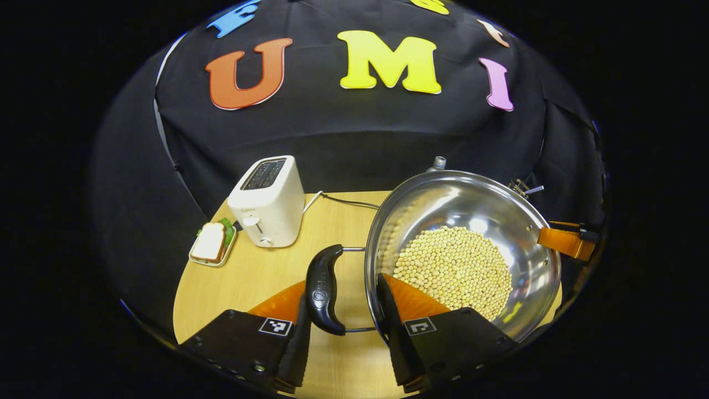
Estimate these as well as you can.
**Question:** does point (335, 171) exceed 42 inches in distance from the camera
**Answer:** No.

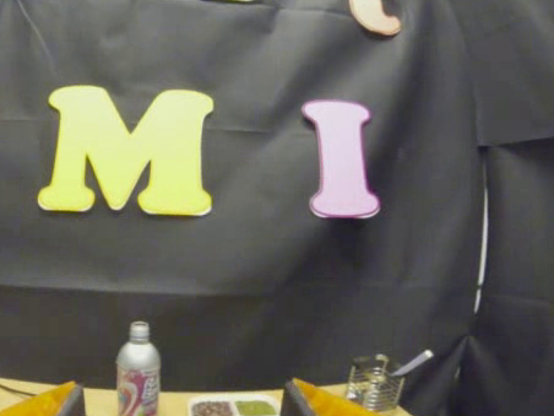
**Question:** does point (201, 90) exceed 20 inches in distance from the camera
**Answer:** Yes.

